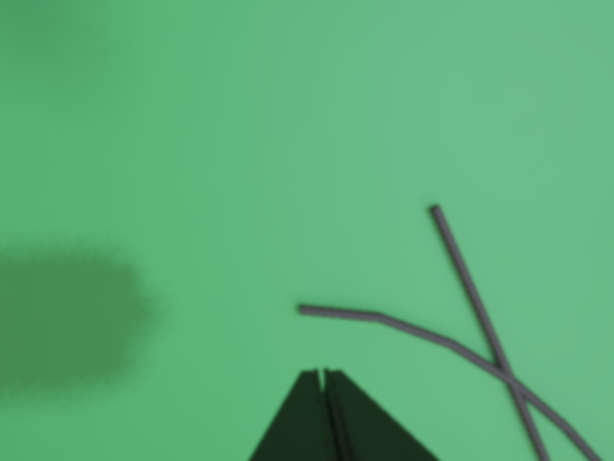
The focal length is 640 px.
**Estimate the camera's range to the spot at (285, 353). In cm, please. Just the number.**
21.2

**what is distance between the spot at (430, 53) and the spot at (299, 198)
In cm, please. Just the number.**
5.9

**distance from camera to the spot at (150, 334) in cm? Just the number.**
20.5

**the depth at the spot at (430, 53) in cm? Just the number.**
19.3

**Need the closer of the spot at (262, 403) and the spot at (14, 105) to the camera.**
spot at (14, 105)

